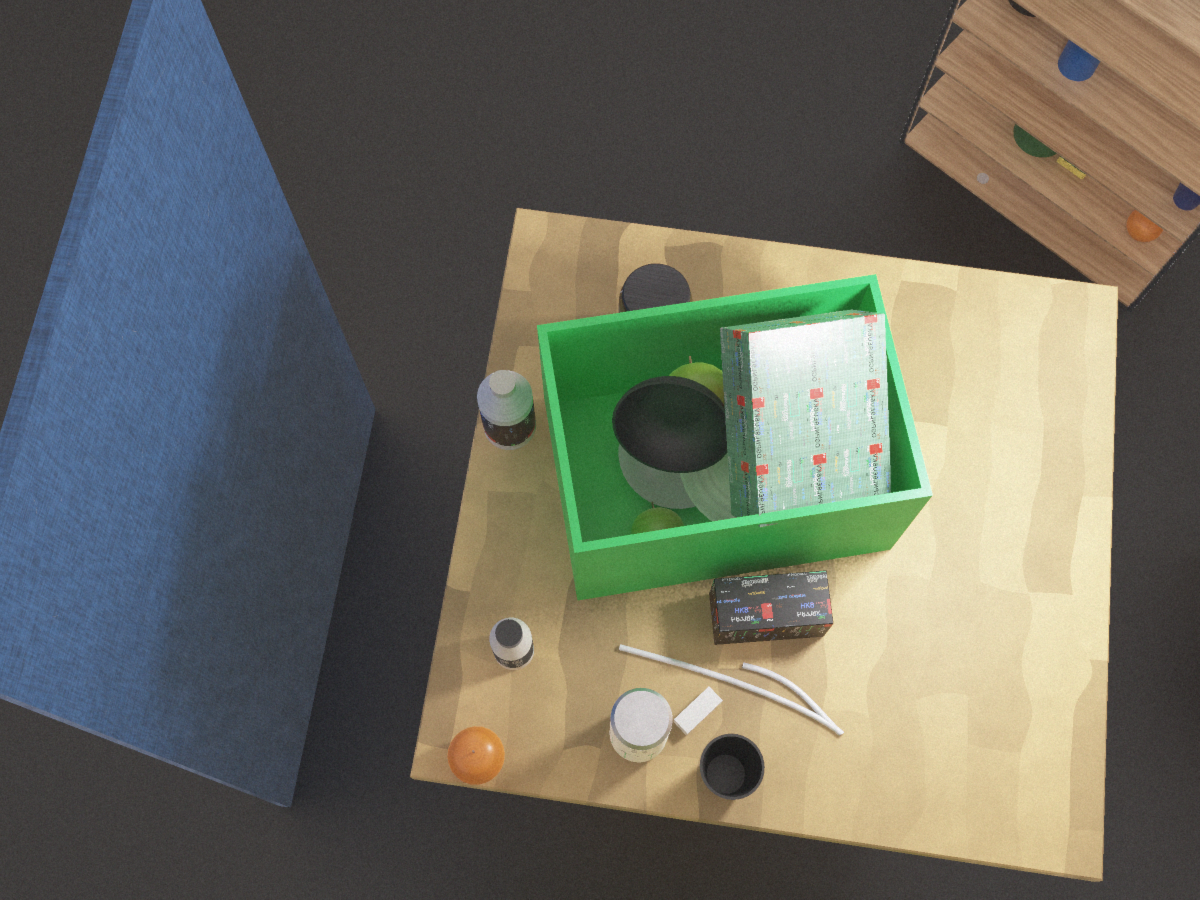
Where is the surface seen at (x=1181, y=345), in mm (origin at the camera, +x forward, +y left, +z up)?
(2719, -1143, 205)

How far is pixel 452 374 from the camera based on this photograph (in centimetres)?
269.6

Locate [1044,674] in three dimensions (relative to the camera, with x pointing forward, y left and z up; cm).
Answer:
(160.8, -51.7, -26.1)

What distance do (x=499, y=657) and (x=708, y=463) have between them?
319 mm

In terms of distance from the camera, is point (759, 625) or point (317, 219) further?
point (317, 219)

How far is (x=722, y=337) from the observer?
1.454 metres

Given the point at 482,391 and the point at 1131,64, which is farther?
the point at 1131,64

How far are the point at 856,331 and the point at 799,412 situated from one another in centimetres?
10.6

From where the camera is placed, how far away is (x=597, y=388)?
66.61 inches

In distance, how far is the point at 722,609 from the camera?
1.557 metres

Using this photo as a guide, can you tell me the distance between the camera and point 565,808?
7.967 ft

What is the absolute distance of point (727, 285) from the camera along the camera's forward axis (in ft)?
5.809

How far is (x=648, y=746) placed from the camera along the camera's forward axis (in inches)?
57.54

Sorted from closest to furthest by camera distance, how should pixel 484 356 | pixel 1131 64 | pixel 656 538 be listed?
pixel 656 538, pixel 1131 64, pixel 484 356

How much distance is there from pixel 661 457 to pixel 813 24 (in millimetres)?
1722

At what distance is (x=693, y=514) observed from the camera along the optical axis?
166.8 cm

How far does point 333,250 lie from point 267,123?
33.3 centimetres
